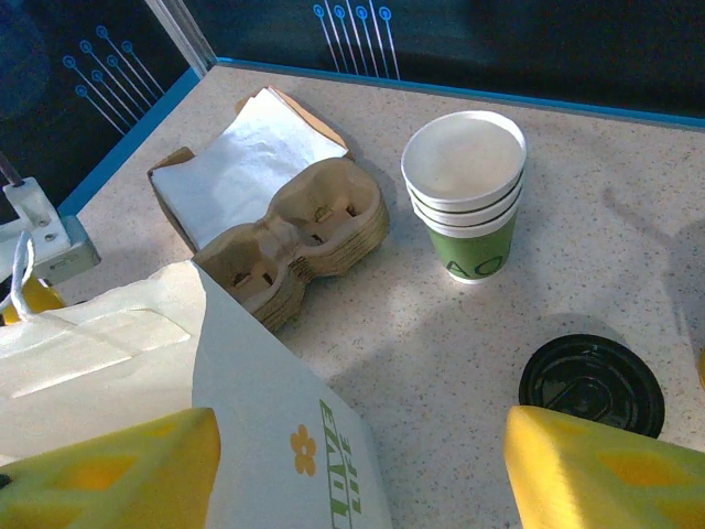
Question: Which way should the end effector shift to line up with the black lid @ (584, 375), left or right?
Answer: In this image, the black lid @ (584, 375) sits on the gripper's right.

Question: The black lid @ (584, 375) — how far ahead of the fingertips along the approach axis (cm)?
Answer: The remaining forward travel before the fingers are even with the black lid @ (584, 375) is 18.3 cm.

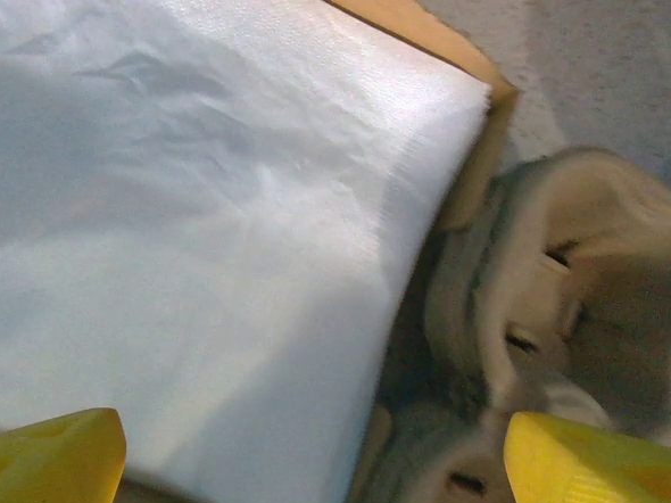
Question: Which way should the end effector shift to line up with the white napkin @ (195, 188), left or right?
Answer: In this image, the white napkin @ (195, 188) sits on the gripper's left.

Question: The white napkin @ (195, 188) — how far ahead of the fingertips along the approach axis (cm)?
Answer: The remaining forward travel before the fingers are even with the white napkin @ (195, 188) is 9.8 cm.

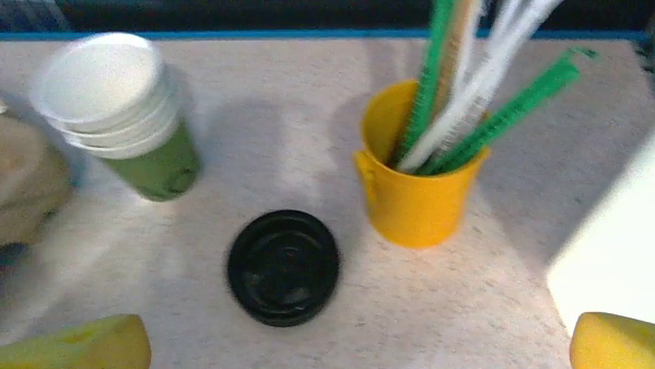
Question: Which way should the end effector shift to line up with the yellow cup @ (417, 211), left or right?
Answer: In this image, the yellow cup @ (417, 211) sits on the gripper's right.

Question: The yellow cup @ (417, 211) — how far ahead of the fingertips along the approach axis (cm)?
Answer: The remaining forward travel before the fingers are even with the yellow cup @ (417, 211) is 21.2 cm.

